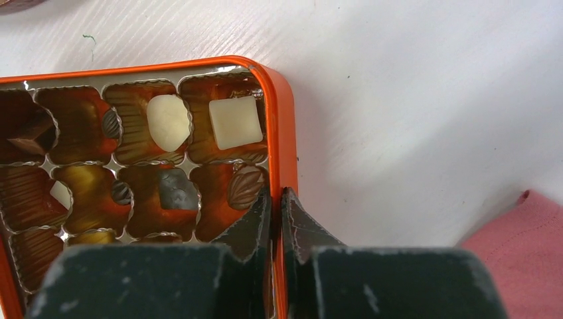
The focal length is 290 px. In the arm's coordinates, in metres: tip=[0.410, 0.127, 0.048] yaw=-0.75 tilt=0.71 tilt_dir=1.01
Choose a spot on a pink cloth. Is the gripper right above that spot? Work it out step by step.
Pink cloth: pixel (516, 244)
Spot straight below the gripper: (287, 175)
Offset right in the image ≈ 0.135 m
Offset up in the image ≈ -0.034 m
Image right, in the arm's axes = (cos(yaw), sin(yaw)) = (cos(-0.75), sin(-0.75)) = (0.732, -0.682)
Image up, in the arm's axes = (-sin(yaw), cos(yaw)) = (0.682, 0.732)
Move = offset right · image right + offset up · image up = 0.135 · (0.732, -0.682) + (-0.034) · (0.682, 0.732) = (0.076, -0.117) m
Target = tip + move = (0.410, 0.127) + (0.076, -0.117) = (0.486, 0.010) m
Length of the move = √(0.076² + (-0.117)²) = 0.140 m
Lined up (within 0.02 m)? 0.140 ≥ 0.02, so no
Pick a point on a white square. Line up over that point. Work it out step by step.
White square: pixel (233, 112)
Spot straight below the gripper: (287, 175)
Offset right in the image ≈ -0.026 m
Offset up in the image ≈ 0.040 m
Image right, in the arm's axes = (cos(yaw), sin(yaw)) = (cos(-0.75), sin(-0.75)) = (0.732, -0.682)
Image up, in the arm's axes = (-sin(yaw), cos(yaw)) = (0.682, 0.732)
Move = offset right · image right + offset up · image up = -0.026 · (0.732, -0.682) + 0.040 · (0.682, 0.732) = (0.008, 0.047) m
Target = tip + move = (0.410, 0.127) + (0.008, 0.047) = (0.418, 0.174) m
Length of the move = √(0.008² + 0.047²) = 0.048 m
Already lined up (within 0.02 m)? 0.048 ≥ 0.02, so no
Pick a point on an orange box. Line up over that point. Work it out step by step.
Orange box: pixel (65, 93)
Spot straight below the gripper: (287, 175)
Offset right in the image ≈ -0.118 m
Offset up in the image ≈ 0.051 m
Image right, in the arm's axes = (cos(yaw), sin(yaw)) = (cos(-0.75), sin(-0.75)) = (0.732, -0.682)
Image up, in the arm's axes = (-sin(yaw), cos(yaw)) = (0.682, 0.732)
Move = offset right · image right + offset up · image up = -0.118 · (0.732, -0.682) + 0.051 · (0.682, 0.732) = (-0.052, 0.118) m
Target = tip + move = (0.410, 0.127) + (-0.052, 0.118) = (0.358, 0.245) m
Length of the move = √((-0.052)² + 0.118²) = 0.129 m
Already lined up (within 0.02 m)? 0.129 ≥ 0.02, so no
